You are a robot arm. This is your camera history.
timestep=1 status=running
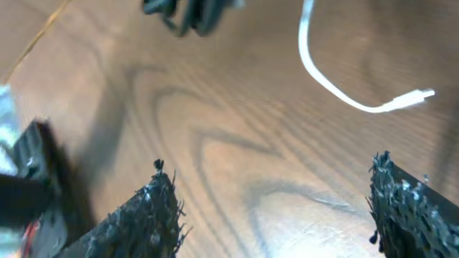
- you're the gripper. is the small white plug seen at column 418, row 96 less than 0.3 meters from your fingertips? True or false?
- True.
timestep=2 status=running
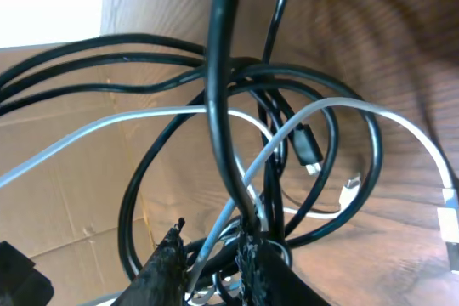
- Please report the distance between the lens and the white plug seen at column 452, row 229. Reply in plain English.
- Its depth is about 0.122 meters.
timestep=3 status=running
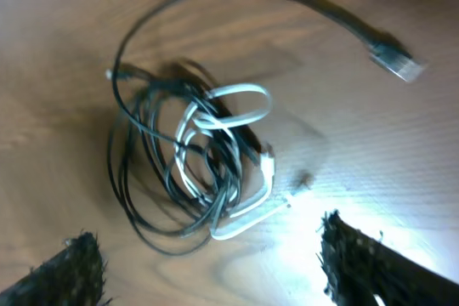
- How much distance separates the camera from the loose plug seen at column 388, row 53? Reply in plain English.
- Its depth is about 0.195 meters.
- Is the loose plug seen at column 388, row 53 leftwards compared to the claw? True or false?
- False.
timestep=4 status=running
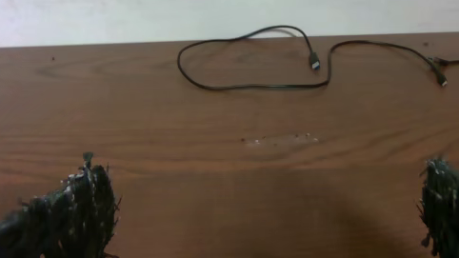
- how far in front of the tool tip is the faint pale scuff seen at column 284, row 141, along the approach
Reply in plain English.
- Roughly 0.226 meters ahead of the tips.
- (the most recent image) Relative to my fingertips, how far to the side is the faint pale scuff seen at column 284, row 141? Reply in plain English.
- For the faint pale scuff seen at column 284, row 141: 0.024 meters to the right.
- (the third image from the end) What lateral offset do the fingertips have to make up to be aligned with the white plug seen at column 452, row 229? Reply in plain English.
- 0.112 meters to the right to line up with the white plug seen at column 452, row 229.
